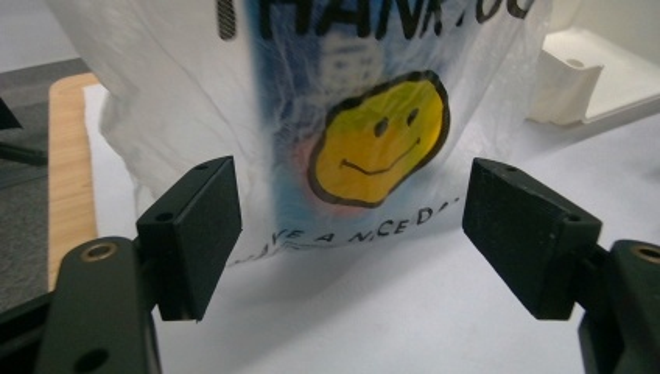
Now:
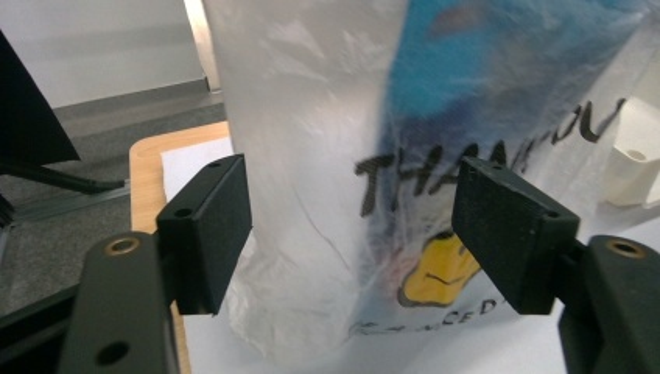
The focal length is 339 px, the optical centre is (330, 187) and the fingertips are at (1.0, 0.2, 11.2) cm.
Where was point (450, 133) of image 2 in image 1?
out of view
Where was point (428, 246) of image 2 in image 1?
[335, 119]
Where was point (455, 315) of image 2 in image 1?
[390, 224]
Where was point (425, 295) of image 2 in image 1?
[346, 189]
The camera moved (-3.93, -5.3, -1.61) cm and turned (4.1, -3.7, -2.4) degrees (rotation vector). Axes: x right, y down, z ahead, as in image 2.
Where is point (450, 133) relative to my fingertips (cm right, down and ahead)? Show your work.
In image 1: out of view, so can't triangulate
Depth by eye ≈ 14.9 cm
Right of the camera = (x - centre x) × depth / focal length = (450 - 330) × 14.9 / 339 = 5.3 cm
Down from the camera = (y - centre y) × depth / focal length = (133 - 187) × 14.9 / 339 = -2.4 cm
From the fingertips = (right, down, depth) - fingertips = (5.3, -2.4, 14.9) - (1.0, 0.2, 11.2) = (4.3, -2.6, 3.7) cm
Between the fingers? no
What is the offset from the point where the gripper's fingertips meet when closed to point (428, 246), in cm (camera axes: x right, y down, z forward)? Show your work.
In image 1: (335, 119)
Lens distortion: small
Without the rotation = (335, 119) rotated by (-4.1, 3.7, 2.4) degrees = (359, 144)
Shift in y = 144 - 246 = -102 px
Pixels from centre = 144 - 187 = -43 px
Depth = (focal length × move down - pixels from centre × move ahead) / shift = (339 × (-5.3) - (-43) × (-1.61)) / (-102) = (-1796.7 - 69.23) / (-102) = -1865.93 / (-102) = 18.3 cm
Right of the camera = (x - centre x) × depth / focal length = (428 - 330) × 18.3 / 339 = 5.3 cm
Down from the camera = (y - centre y) × depth / focal length = (246 - 187) × 18.3 / 339 = 3.2 cm
From the fingertips = (right, down, depth) - fingertips = (5.3, 3.2, 18.3) - (1.0, 0.2, 11.2) = (4.3, 3.0, 7.1) cm
Between the fingers? no
